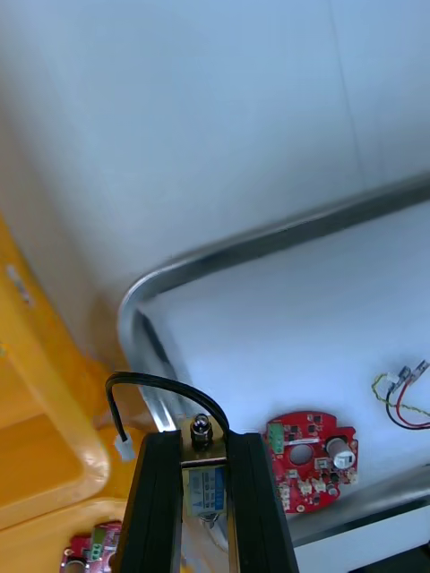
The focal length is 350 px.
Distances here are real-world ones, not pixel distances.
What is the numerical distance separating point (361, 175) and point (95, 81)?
0.535 ft

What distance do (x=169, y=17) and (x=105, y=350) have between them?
0.20 metres

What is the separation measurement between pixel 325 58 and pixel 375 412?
0.25 metres

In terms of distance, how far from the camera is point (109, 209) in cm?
20.7

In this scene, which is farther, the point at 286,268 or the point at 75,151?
the point at 286,268

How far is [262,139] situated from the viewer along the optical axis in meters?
0.20

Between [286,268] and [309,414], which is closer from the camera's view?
[286,268]

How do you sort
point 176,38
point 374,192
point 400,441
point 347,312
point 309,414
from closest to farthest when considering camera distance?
point 176,38
point 374,192
point 347,312
point 309,414
point 400,441

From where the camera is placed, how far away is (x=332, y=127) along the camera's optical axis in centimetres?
20.6

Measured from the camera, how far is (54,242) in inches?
8.26

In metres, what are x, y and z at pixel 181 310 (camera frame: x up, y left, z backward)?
(-0.021, 0.016, -0.230)

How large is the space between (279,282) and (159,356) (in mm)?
92

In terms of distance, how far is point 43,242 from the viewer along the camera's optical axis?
0.686 ft

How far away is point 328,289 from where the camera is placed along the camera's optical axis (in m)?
0.24

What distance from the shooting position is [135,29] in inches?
7.08

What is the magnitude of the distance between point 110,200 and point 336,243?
14.4 centimetres

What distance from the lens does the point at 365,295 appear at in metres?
0.24

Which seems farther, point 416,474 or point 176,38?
point 416,474

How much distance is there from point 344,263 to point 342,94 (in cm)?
10.2

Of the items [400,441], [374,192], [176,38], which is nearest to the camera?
[176,38]

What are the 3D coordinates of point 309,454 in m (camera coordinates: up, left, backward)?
(-0.138, -0.081, -0.273)

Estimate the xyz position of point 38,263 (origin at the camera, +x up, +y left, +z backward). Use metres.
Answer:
(0.009, 0.102, -0.213)

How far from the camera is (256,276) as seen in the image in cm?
22.8
